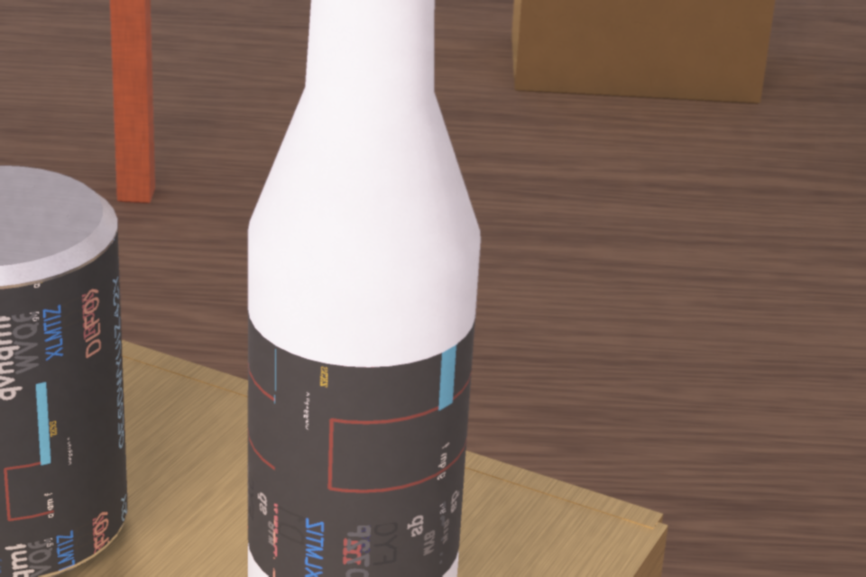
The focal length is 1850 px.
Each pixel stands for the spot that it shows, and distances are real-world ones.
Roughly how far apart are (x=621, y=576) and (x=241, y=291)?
1.921 meters

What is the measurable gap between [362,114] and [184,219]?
223.3 cm

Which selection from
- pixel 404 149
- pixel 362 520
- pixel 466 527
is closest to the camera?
pixel 404 149

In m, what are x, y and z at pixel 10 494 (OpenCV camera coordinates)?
(-0.124, 0.060, 0.543)

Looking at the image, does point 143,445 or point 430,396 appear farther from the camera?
point 143,445

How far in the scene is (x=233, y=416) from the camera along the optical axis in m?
0.652

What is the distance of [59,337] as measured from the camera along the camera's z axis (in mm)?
527

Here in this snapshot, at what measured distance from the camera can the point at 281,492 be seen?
0.491m

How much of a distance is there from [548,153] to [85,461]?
2.394 m

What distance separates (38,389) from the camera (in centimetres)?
53.0

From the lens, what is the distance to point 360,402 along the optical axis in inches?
18.49

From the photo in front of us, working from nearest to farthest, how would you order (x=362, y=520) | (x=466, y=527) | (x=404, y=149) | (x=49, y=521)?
(x=404, y=149)
(x=362, y=520)
(x=49, y=521)
(x=466, y=527)

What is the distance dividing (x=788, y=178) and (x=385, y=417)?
248.0 centimetres

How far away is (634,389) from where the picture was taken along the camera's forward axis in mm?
2307

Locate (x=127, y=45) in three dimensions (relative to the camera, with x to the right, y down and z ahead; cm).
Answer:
(-42.4, -33.7, 257.1)

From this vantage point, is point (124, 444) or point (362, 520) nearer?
point (362, 520)

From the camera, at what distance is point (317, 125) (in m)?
0.452

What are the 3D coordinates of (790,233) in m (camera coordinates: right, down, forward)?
(0.523, -0.080, 2.709)

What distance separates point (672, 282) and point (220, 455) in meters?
1.971

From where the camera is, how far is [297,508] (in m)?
0.490

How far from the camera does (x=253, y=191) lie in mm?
2744

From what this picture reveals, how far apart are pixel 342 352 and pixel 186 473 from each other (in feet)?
0.572

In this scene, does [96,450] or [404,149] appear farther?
[96,450]
